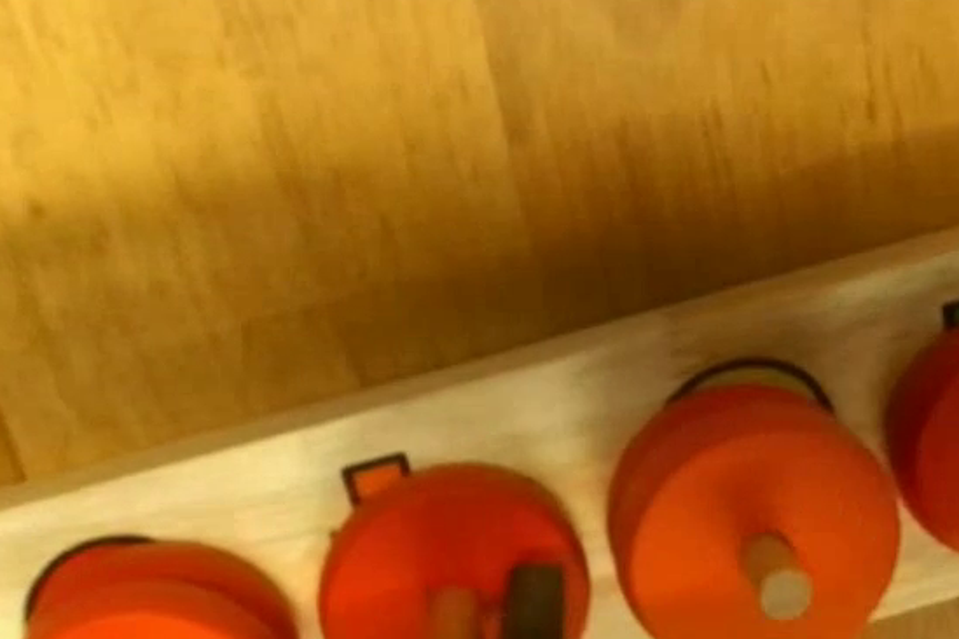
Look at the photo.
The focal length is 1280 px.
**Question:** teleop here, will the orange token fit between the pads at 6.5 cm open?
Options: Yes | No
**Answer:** Yes

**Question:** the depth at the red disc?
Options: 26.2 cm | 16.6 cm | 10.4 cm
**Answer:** 16.6 cm

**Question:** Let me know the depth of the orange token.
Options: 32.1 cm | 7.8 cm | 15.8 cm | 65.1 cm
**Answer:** 15.8 cm

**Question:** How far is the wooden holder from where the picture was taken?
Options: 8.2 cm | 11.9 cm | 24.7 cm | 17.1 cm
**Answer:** 17.1 cm

